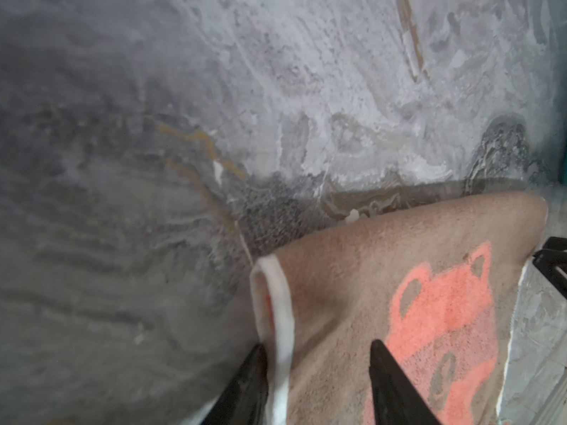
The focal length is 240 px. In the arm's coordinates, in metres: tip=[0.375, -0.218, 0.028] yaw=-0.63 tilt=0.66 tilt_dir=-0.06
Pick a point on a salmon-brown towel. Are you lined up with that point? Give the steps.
Salmon-brown towel: pixel (408, 278)
Where the gripper would land, going straight down: (309, 349)
Error right in the picture: about 0.063 m
Error up in the picture: about 0.015 m
Picture right, in the arm's axes = (cos(yaw), sin(yaw)) = (cos(-0.63), sin(-0.63)) = (0.808, -0.589)
Picture up, in the arm's axes = (-sin(yaw), cos(yaw)) = (0.589, 0.808)
Move = error right * picture right + error up * picture up = 0.063 * (0.808, -0.589) + 0.015 * (0.589, 0.808) = (0.060, -0.025) m
Target = tip + move = (0.375, -0.218) + (0.060, -0.025) = (0.435, -0.243) m
Distance to move = sqrt(0.060^2 + (-0.025)^2) = 0.065 m
Lined up (within 0.02 m)? 0.065 >= 0.02, so no
